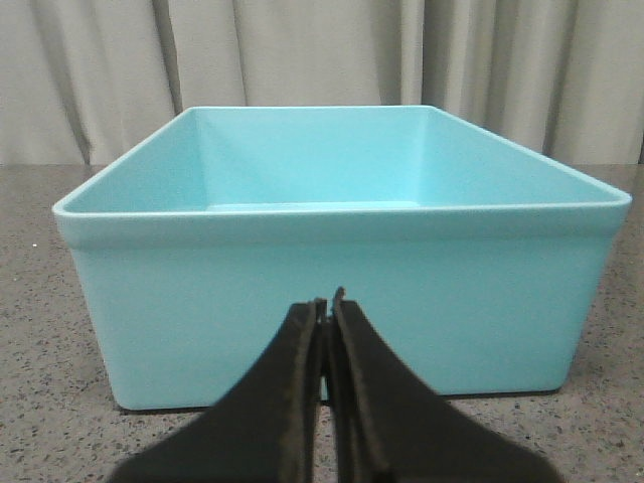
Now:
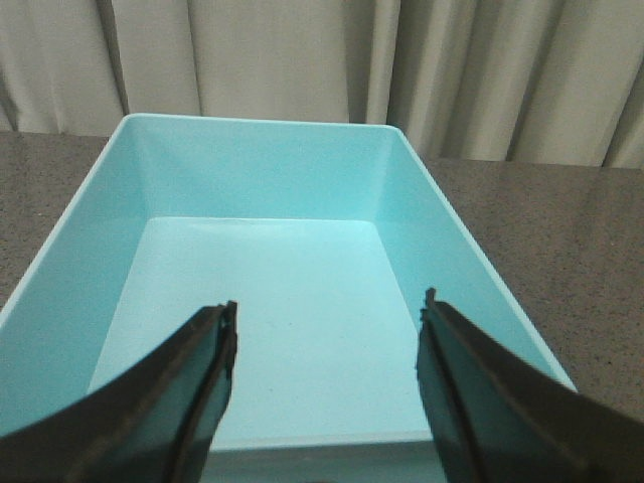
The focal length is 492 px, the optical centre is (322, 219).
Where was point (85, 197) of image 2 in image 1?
[161, 141]
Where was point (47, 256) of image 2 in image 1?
[136, 160]
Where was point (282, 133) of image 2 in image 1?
[326, 117]
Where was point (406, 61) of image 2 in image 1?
[434, 77]
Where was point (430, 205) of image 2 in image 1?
[470, 145]
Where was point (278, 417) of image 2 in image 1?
hidden
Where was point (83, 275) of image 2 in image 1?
[160, 202]
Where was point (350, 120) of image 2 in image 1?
hidden
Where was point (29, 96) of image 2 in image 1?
[101, 131]
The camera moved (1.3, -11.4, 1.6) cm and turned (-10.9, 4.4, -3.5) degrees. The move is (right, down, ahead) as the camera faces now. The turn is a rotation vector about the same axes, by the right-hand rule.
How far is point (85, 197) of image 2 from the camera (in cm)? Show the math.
In image 1: (161, 141)
Lens distortion: small
Without the rotation = (161, 141) rotated by (10.9, -4.4, 3.5) degrees = (117, 25)
Shift in y = 25 - 197 = -172 px
Pixels from centre = 25 - 219 = -194 px
Depth = (focal length * move down - pixels from centre * move ahead) / shift = (492 * (-11.4) - (-194) * 1.6) / (-172) = (-5608.8 - (-310.4)) / (-172) = -5298.4 / (-172) = 30.8 cm
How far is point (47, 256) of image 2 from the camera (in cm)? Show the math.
In image 1: (136, 160)
Lens distortion: small
Without the rotation = (136, 160) rotated by (10.9, -4.4, 3.5) degrees = (89, 44)
Shift in y = 44 - 256 = -212 px
Pixels from centre = 44 - 219 = -175 px
Depth = (focal length * move down - pixels from centre * move ahead) / shift = (492 * (-11.4) - (-175) * 1.6) / (-212) = (-5608.8 - (-280)) / (-212) = -5328.8 / (-212) = 25.1 cm
